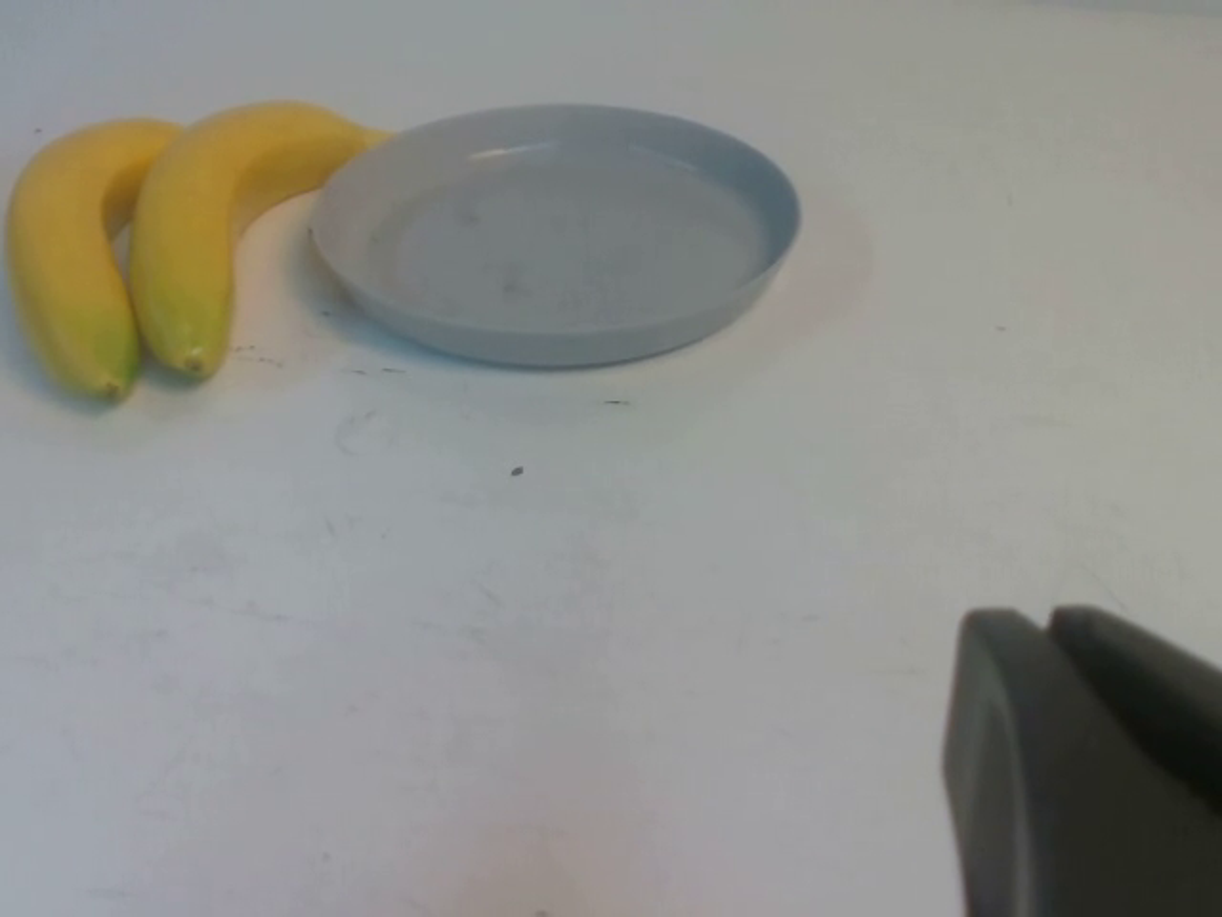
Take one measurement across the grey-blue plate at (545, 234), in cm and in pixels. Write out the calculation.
Physical span ~ 18.4 cm
Opposite edges: (314, 235), (795, 235)
Apparent span = 795 - 314 = 481 px
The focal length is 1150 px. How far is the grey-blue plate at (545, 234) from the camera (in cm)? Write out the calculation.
Distance = focal length * physical span / apparent span = 1150 * 18.4 / 481 = 44.0 cm
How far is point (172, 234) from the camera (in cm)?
40.2
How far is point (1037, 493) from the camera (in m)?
0.357
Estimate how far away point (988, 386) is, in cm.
39.9
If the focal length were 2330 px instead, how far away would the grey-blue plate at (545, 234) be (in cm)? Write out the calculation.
Distance = focal length * physical span / apparent span = 2330 * 18.4 / 481 = 89.1 cm
